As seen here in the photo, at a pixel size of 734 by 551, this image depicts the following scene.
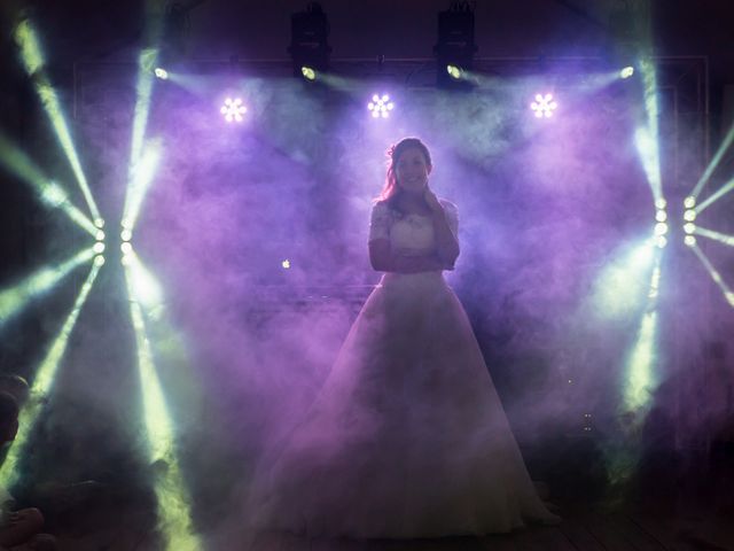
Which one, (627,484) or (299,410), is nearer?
(627,484)

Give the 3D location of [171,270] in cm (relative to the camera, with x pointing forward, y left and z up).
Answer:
(541, 148, 4)

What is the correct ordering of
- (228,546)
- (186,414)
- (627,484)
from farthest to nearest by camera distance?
1. (186,414)
2. (627,484)
3. (228,546)

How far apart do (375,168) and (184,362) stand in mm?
2121

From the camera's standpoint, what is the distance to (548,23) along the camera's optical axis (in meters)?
5.72

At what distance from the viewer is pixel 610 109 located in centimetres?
531

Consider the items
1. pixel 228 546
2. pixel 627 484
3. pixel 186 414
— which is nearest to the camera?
pixel 228 546

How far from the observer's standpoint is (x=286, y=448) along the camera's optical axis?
3.40m

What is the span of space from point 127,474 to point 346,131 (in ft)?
9.81

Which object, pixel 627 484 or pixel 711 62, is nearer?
pixel 627 484

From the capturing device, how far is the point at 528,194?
561 centimetres

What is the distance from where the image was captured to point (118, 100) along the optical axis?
5.26 meters

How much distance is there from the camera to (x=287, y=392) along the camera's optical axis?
5055 mm

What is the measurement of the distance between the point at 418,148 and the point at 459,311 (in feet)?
2.72

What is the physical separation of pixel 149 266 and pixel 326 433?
2.62 meters

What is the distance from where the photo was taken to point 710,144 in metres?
5.72

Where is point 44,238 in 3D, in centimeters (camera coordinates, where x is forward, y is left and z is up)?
(529, 240, 28)

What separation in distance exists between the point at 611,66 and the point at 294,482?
374cm

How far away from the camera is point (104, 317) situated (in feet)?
17.1

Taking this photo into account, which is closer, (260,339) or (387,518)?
(387,518)

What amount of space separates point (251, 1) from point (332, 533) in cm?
430

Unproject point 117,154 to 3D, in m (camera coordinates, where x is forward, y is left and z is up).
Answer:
(5.33, 1.87, 0.91)

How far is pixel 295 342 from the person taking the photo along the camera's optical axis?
5141 mm
